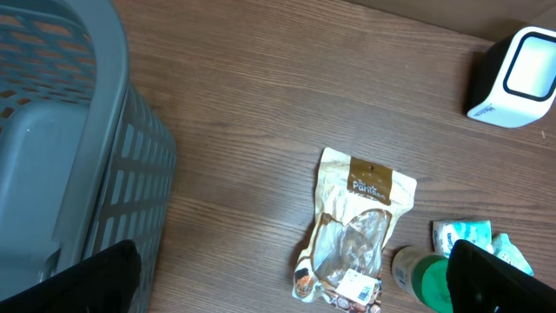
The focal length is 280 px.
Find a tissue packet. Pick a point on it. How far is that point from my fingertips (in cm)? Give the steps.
Where the fingertips would meet: at (276, 257), depth ~ 9.5 cm
Tissue packet: at (473, 230), depth ~ 40.6 cm
Ahead = object depth - fingertip depth = 40.6 - 9.5 = 31.1 cm
Right of the fingertips ~ 28.4 cm
Down from the fingertips ~ 7.3 cm
Straight-line distance = sqrt(ahead**2 + right**2 + down**2) = sqrt(31.1**2 + 28.4**2 + 7.3**2) = 42.7 cm
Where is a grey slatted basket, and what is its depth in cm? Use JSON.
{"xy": [88, 144], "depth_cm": 15.2}
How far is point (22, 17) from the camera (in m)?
0.187
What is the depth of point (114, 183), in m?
0.210
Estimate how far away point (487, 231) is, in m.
0.405
